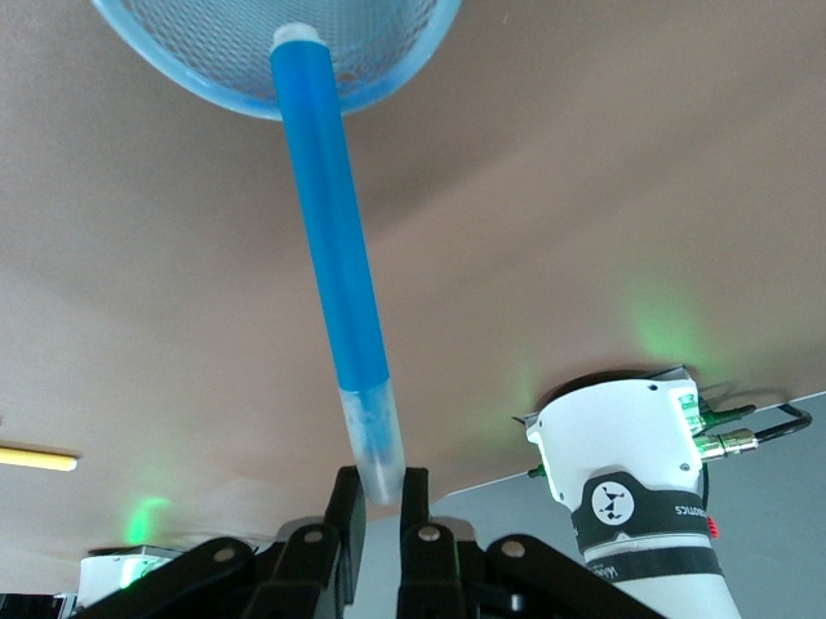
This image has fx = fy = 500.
Would you mind estimating how wide the blue marker is? Answer in a sentence.

To grasp the blue marker, the gripper must open about 0.5 inches.

What is the length of the blue marker at its widest or tallest, whichever is longer? Answer in a sentence.

Taking its longest dimension, the blue marker measures about 5.3 inches.

